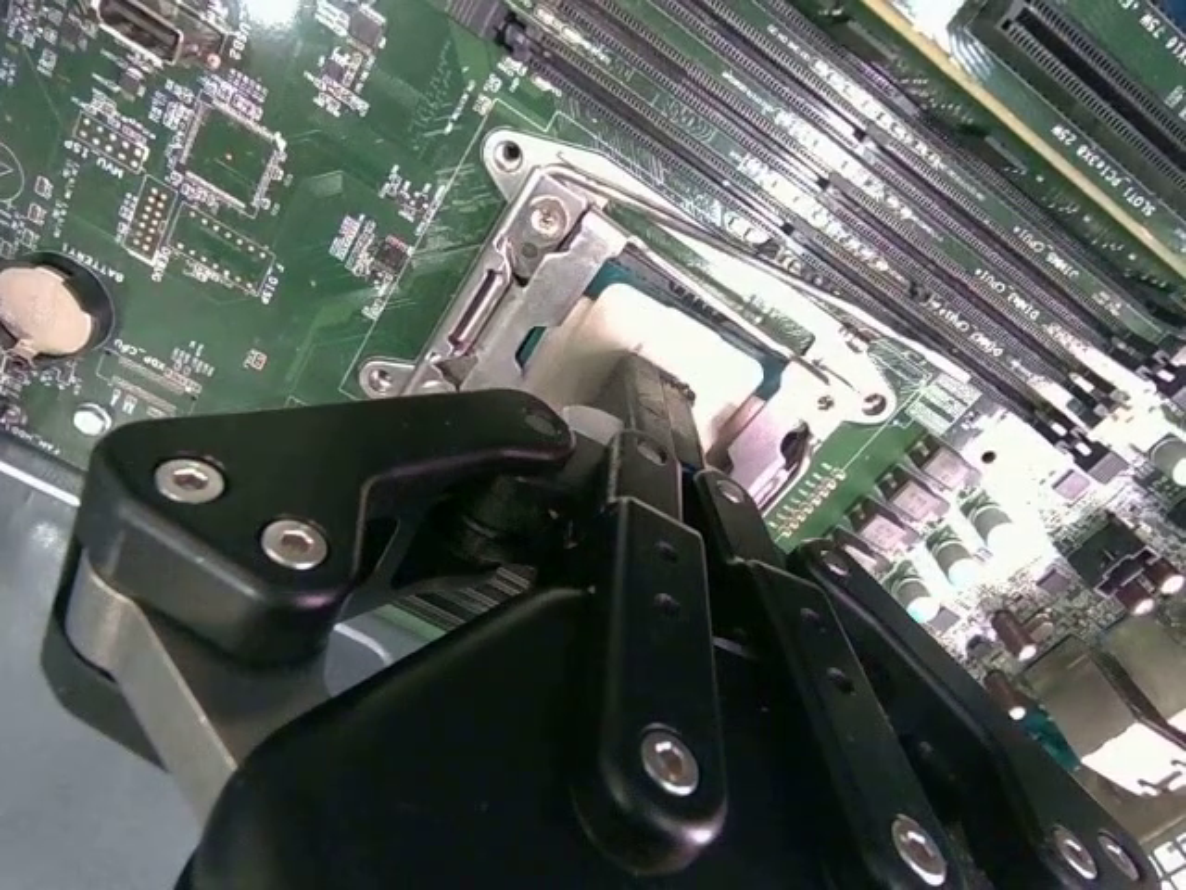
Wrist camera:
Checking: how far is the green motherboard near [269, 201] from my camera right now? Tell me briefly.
The distance from the camera to the green motherboard near [269, 201] is 147 millimetres.
